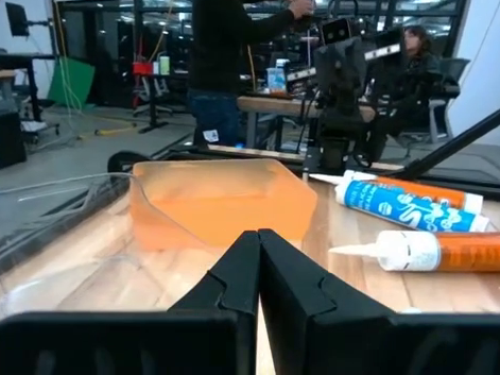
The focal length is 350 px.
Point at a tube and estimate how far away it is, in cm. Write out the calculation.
Position in the image: (407, 251)
Opposite edges: (447, 271), (448, 233)
Apparent size = √((448 - 447)² + (271 - 233)²) = 38 px
True size ≈ 4.8 cm
Distance = focal length × true size / apparent size = 350 × 4.8 / 38 = 44.2 cm
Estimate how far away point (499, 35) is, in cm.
312.3
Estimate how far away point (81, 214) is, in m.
0.542
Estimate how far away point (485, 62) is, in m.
3.218
